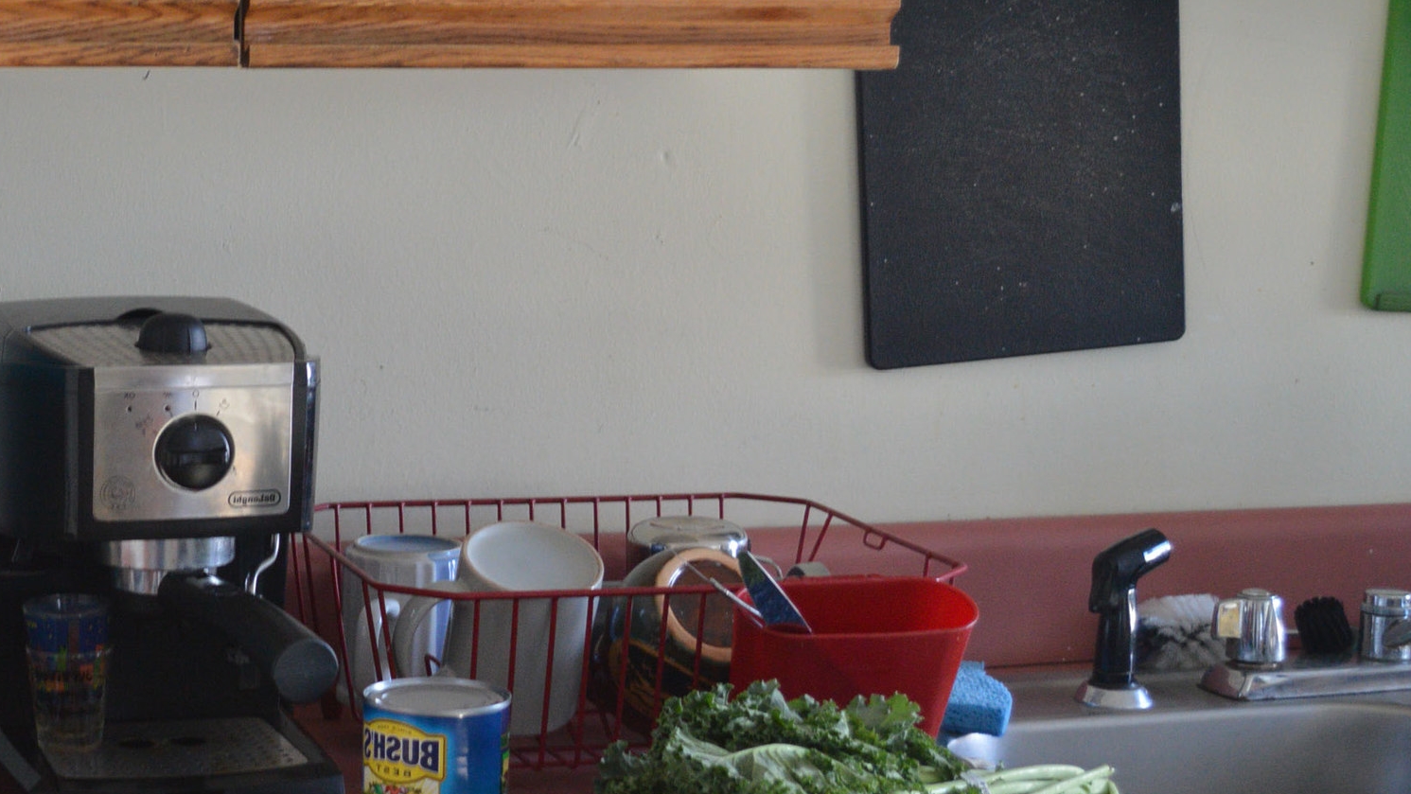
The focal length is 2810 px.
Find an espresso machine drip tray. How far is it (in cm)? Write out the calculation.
Pixel: (180, 750)
Endpoints: (44, 760), (295, 746)
Apparent span = sqrt((295 - 44)**2 + (760 - 746)**2) = 251 px
True span ~ 13.2 cm
Depth = focal length * true span / apparent span = 2810 * 13.2 / 251 = 147.8 cm
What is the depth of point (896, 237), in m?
1.797
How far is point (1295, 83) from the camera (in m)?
1.871
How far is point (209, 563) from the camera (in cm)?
145.8
